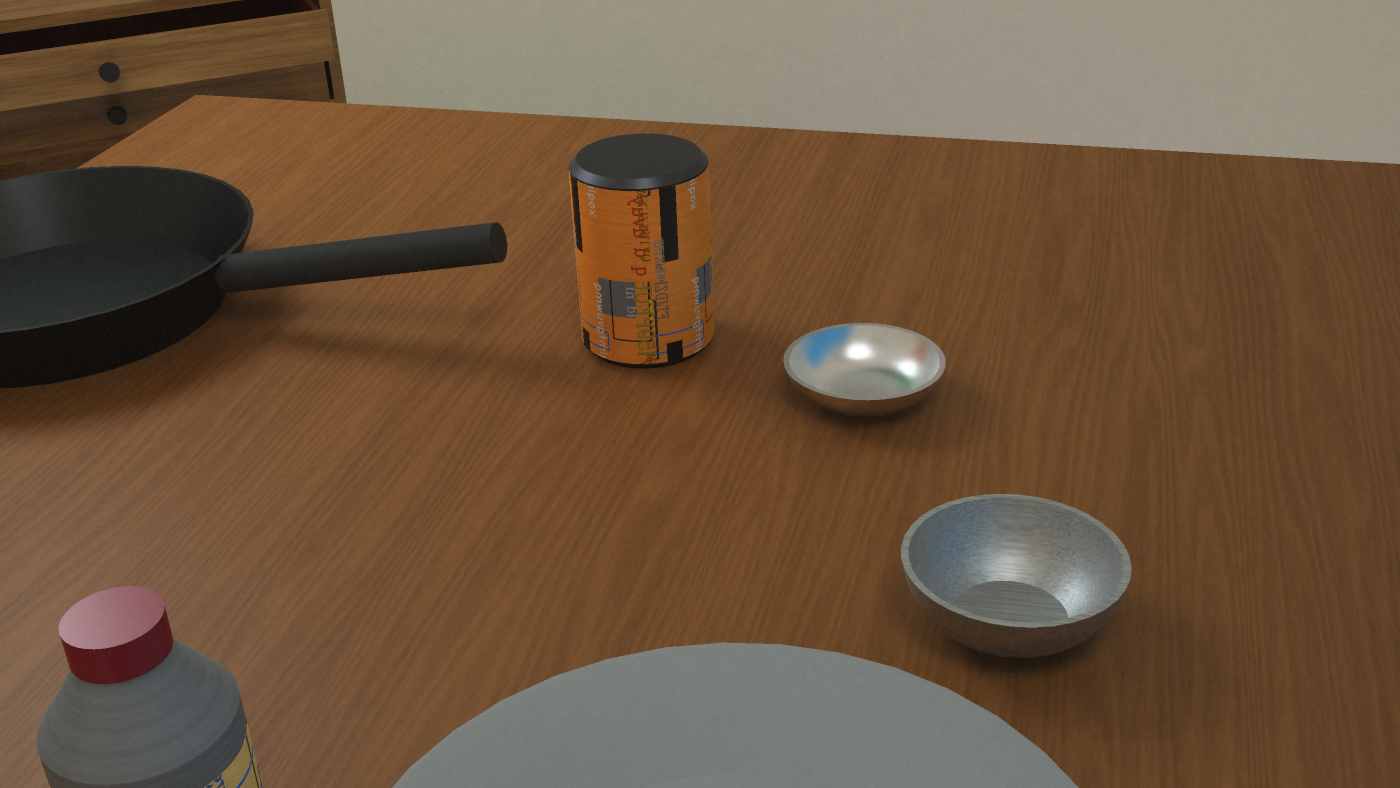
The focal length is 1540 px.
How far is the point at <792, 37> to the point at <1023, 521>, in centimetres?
approx. 308 cm
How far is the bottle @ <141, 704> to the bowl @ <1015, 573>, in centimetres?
approx. 36 cm
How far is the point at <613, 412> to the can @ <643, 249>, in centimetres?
approx. 9 cm
